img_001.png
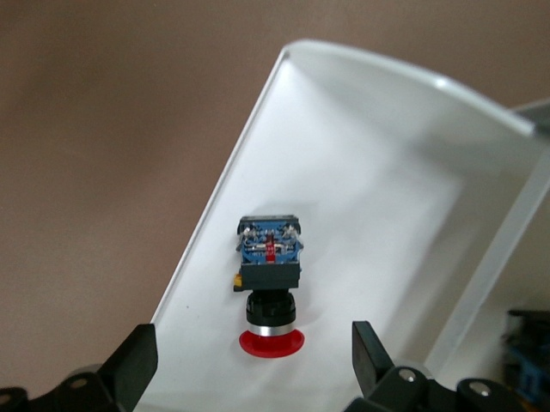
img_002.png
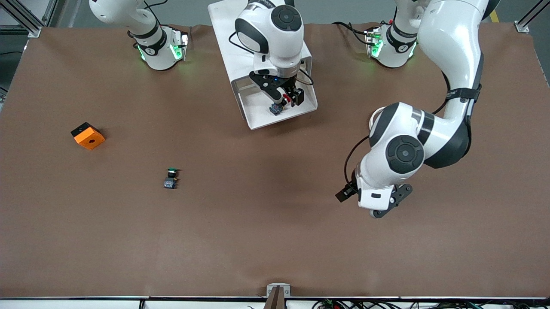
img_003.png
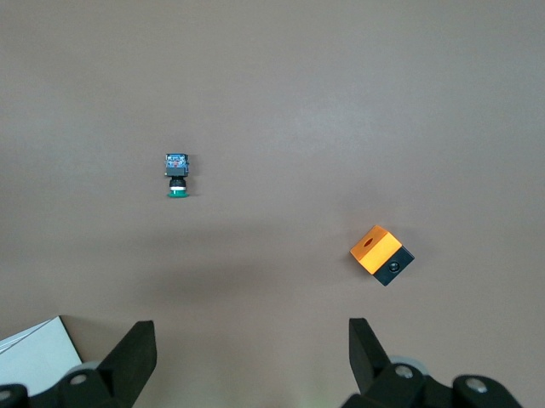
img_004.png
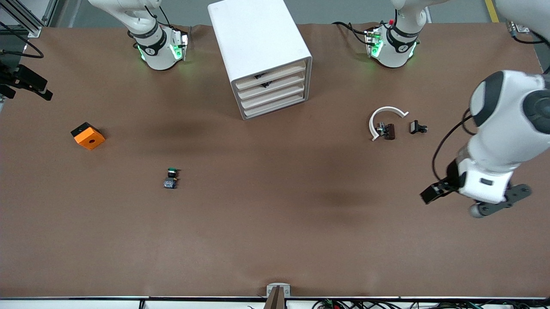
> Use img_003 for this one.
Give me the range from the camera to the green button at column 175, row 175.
23.4in
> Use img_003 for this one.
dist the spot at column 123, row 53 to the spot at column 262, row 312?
21.8in
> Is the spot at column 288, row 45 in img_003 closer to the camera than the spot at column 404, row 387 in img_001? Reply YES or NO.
NO
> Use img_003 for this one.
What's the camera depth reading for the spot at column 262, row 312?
25.6in
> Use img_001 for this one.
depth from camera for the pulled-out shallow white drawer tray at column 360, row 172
9.3in
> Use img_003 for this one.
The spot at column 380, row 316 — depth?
25.5in
